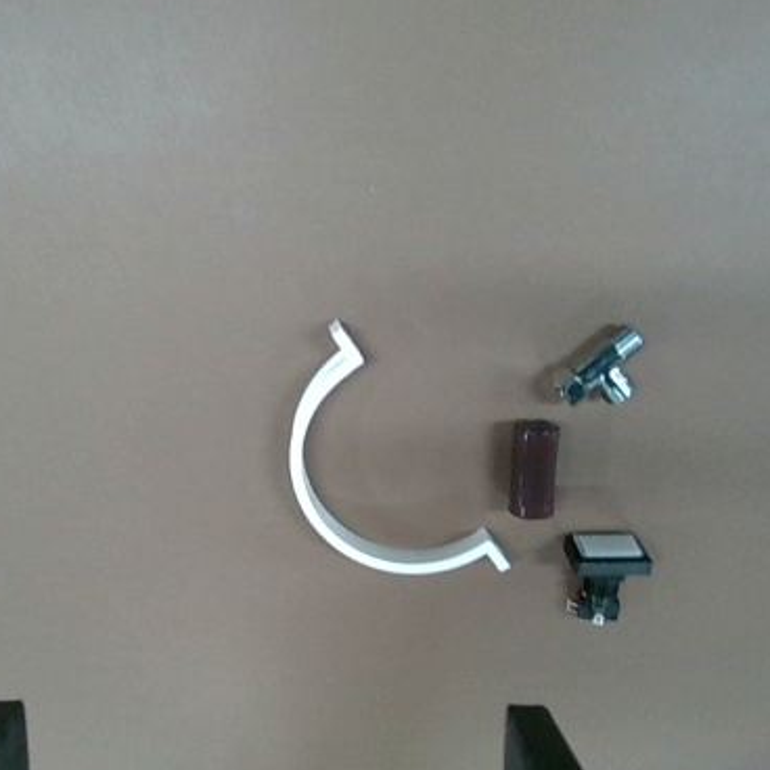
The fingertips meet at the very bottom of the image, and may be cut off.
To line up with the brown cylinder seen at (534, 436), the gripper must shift right.
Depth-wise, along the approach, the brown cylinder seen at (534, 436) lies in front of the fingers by 13.9 inches.
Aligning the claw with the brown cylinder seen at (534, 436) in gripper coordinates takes 5.8 inches to the right and 1.4 inches up.
